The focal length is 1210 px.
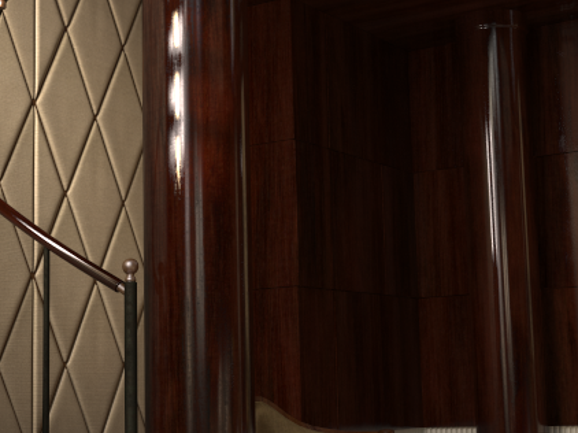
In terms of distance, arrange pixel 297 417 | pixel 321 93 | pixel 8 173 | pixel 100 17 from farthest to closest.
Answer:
pixel 321 93
pixel 297 417
pixel 100 17
pixel 8 173

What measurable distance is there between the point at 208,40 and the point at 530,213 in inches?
89.7

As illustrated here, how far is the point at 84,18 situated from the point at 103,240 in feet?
2.62

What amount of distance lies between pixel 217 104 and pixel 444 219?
2.55m

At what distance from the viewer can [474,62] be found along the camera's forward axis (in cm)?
534

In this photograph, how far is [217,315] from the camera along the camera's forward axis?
3.33m

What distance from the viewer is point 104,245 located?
4348 millimetres

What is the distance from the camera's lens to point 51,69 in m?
4.22

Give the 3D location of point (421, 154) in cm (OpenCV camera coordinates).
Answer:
(64, -30, 588)

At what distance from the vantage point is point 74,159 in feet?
14.0

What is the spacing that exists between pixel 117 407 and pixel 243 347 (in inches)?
43.5

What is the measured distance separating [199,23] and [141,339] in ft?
4.80

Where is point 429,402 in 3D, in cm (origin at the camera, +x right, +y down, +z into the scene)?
(66, 87, 572)

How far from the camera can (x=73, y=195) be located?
424cm

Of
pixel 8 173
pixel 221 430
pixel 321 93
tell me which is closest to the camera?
pixel 221 430

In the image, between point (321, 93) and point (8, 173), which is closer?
point (8, 173)

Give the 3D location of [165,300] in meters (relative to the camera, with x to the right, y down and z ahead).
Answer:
(-0.34, 0.23, 3.35)

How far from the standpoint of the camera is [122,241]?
4431 mm

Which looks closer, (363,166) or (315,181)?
(315,181)

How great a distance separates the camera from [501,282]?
517cm

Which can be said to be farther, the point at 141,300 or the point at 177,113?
the point at 141,300

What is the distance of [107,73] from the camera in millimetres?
4452

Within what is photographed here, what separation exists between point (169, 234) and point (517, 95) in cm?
242
